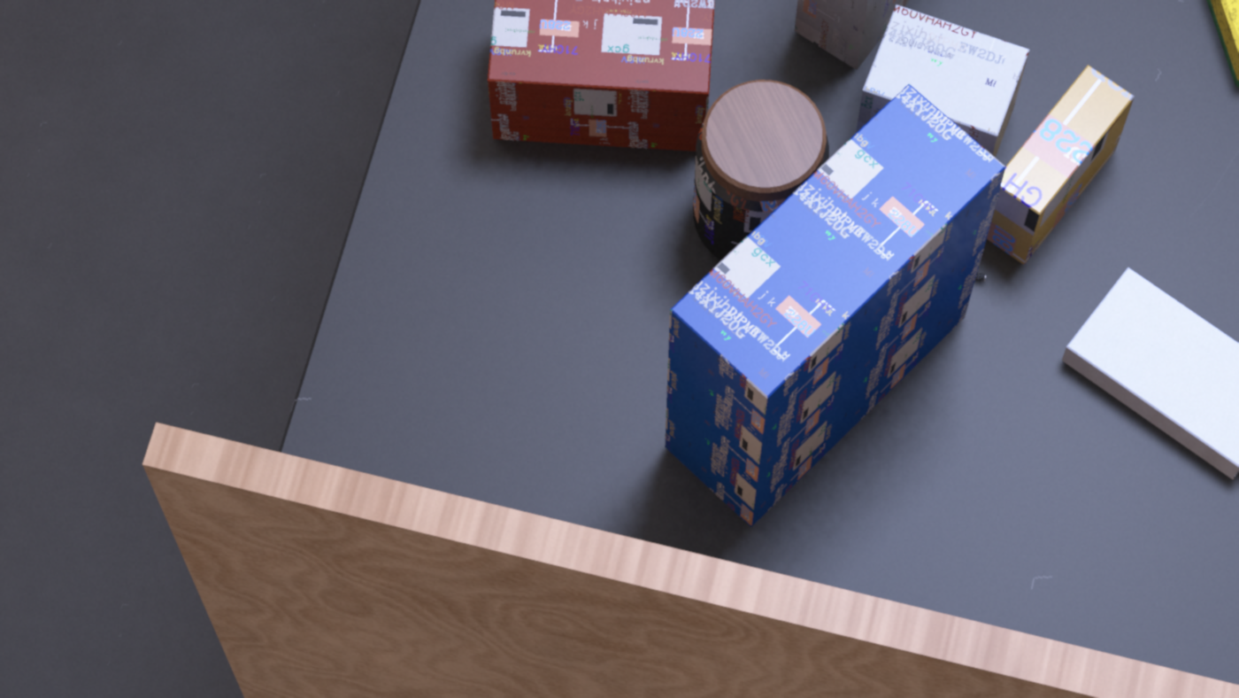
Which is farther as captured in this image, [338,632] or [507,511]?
[338,632]

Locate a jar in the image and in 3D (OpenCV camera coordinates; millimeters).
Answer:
(753, 158), at (66, -94, 1565)

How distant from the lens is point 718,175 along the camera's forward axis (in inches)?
61.70

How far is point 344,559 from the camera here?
4.704ft

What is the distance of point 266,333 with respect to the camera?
249.6 centimetres

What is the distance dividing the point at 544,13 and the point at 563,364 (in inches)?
7.13

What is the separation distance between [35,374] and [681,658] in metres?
1.153

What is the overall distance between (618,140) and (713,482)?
19.9cm

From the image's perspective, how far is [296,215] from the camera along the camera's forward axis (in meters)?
2.532

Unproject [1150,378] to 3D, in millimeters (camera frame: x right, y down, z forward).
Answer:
(271, 15, 1612)

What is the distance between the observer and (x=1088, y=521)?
1.606 m

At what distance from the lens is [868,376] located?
1562 mm

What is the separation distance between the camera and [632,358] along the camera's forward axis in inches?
64.48

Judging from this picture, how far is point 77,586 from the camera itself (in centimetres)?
242.1

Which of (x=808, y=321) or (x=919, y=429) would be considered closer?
(x=808, y=321)

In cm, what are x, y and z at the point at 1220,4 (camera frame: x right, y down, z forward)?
(32.1, -18.4, 168.6)

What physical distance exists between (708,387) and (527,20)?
0.252m
